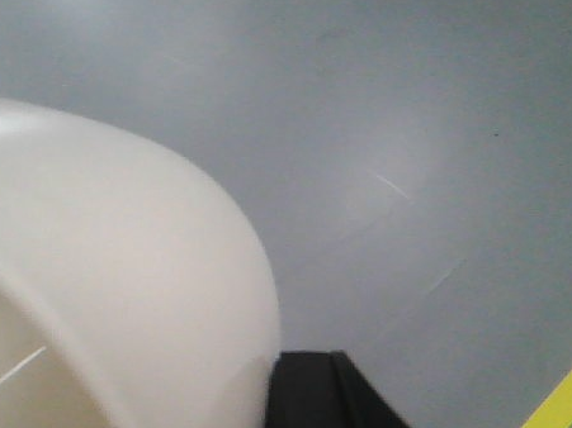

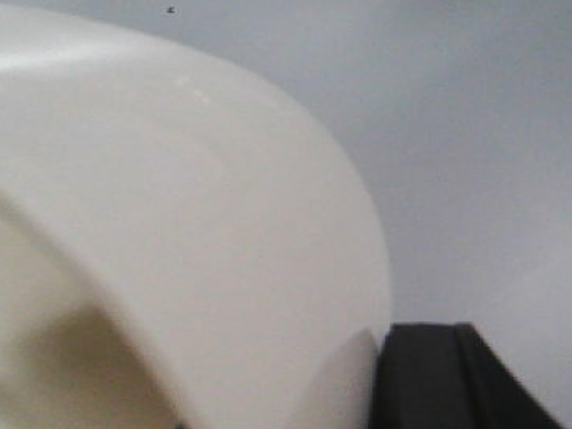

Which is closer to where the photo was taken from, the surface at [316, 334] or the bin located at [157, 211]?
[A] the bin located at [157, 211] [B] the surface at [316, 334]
[B] the surface at [316, 334]
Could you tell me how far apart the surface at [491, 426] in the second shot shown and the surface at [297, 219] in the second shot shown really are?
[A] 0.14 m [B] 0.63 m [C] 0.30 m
[A] 0.14 m
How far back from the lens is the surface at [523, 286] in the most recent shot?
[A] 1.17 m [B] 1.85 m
[A] 1.17 m
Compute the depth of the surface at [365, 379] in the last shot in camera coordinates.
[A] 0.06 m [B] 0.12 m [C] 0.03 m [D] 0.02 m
[B] 0.12 m
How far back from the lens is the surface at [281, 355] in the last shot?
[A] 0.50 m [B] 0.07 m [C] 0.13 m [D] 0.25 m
[C] 0.13 m
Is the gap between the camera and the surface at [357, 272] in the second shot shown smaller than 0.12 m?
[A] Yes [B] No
[B] No
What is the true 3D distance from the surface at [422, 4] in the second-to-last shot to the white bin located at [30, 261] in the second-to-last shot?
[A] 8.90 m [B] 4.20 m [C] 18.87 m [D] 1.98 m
[D] 1.98 m
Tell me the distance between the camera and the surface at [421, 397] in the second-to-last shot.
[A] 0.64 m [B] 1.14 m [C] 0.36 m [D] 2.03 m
[B] 1.14 m
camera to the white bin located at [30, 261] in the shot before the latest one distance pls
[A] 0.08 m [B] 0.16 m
[A] 0.08 m
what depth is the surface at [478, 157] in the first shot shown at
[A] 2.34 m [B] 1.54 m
[B] 1.54 m
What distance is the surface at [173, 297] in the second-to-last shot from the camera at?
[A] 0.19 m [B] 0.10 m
[B] 0.10 m
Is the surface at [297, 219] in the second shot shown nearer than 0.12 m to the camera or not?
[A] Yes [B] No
[B] No
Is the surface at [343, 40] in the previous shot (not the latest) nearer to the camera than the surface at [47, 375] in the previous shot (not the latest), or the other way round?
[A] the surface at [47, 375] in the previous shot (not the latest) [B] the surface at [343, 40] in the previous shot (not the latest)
[A] the surface at [47, 375] in the previous shot (not the latest)
